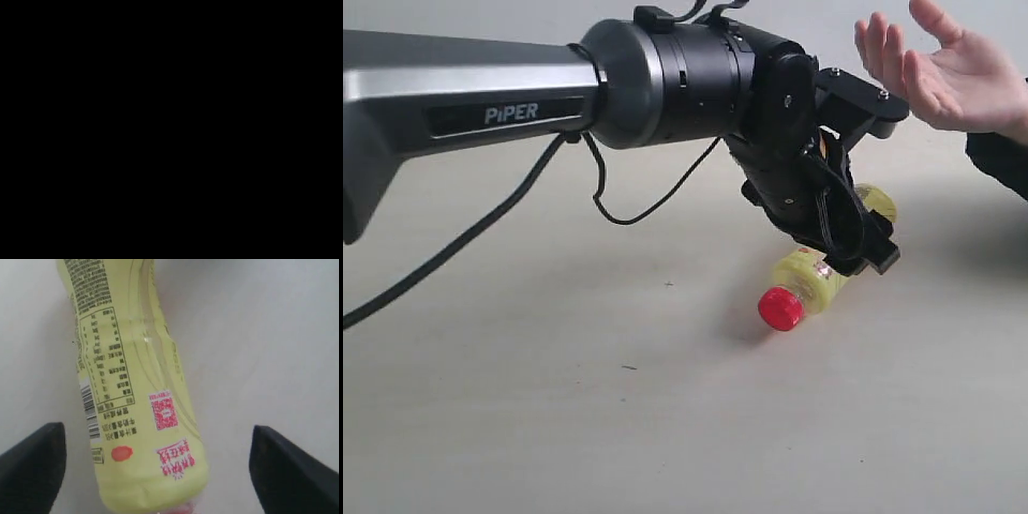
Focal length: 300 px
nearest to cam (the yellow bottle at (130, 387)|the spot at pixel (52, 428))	the spot at pixel (52, 428)
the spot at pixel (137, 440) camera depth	146 millimetres
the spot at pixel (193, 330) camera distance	220 millimetres
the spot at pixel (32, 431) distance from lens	204 millimetres
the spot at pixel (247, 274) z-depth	228 millimetres
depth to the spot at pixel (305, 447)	215 millimetres
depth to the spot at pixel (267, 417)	216 millimetres
